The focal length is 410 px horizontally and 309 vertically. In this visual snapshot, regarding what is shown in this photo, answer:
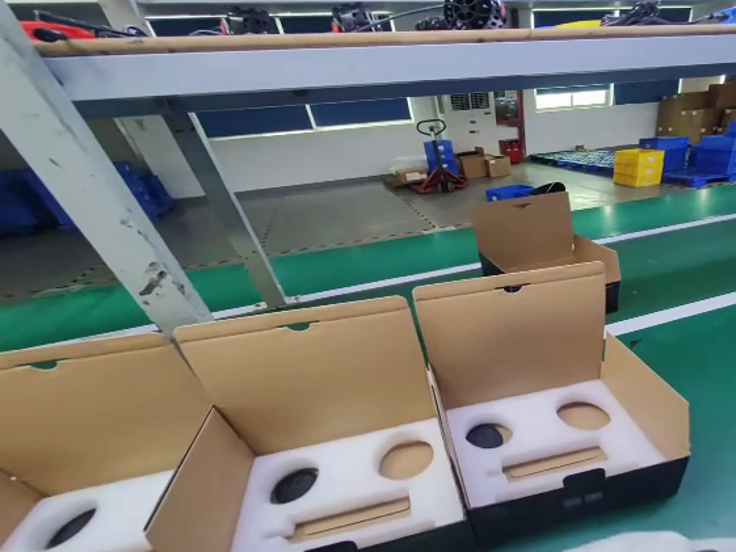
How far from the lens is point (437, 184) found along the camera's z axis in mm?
5205

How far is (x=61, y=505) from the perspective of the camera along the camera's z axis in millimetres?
521

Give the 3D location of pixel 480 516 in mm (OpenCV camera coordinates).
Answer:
(95, 274, 337)

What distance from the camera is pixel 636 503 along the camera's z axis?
34.1 centimetres

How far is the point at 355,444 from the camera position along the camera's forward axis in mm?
482

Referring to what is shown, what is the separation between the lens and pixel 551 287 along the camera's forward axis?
1.331 ft

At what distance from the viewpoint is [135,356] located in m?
0.44

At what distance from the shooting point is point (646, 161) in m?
4.25

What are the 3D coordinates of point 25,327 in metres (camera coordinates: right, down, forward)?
(-0.792, 0.167, 1.243)

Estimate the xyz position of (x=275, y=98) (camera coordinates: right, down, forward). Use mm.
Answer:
(-140, -380, 735)

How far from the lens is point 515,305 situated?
0.41 m

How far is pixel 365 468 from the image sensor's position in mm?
456
